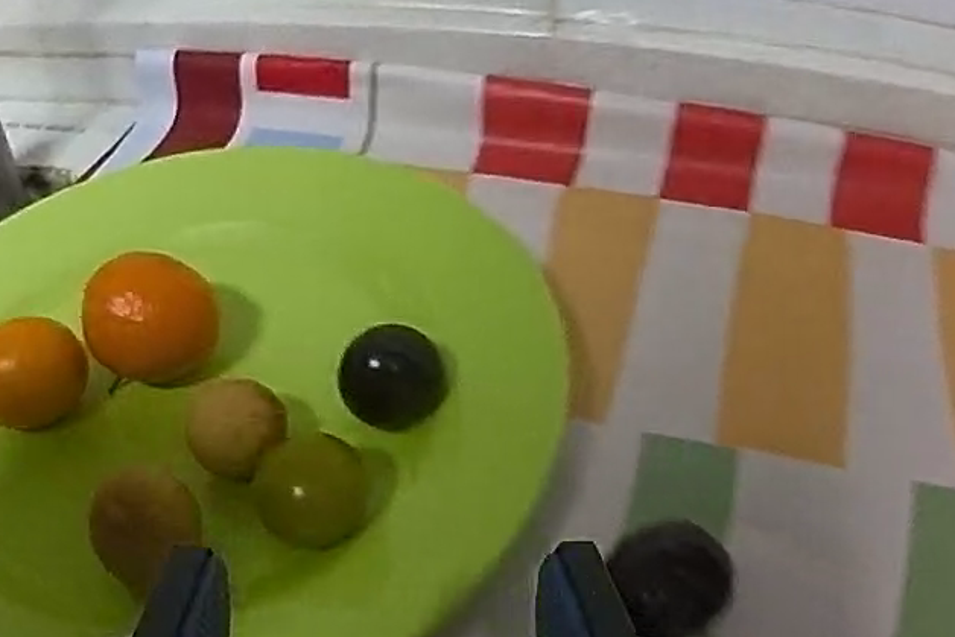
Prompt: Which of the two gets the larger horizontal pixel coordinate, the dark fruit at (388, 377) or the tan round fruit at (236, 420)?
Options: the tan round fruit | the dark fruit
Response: the dark fruit

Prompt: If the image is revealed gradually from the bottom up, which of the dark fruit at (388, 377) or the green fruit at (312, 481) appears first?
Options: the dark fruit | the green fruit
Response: the green fruit

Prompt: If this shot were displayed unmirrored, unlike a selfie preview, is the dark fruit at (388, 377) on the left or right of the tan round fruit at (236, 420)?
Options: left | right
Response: right

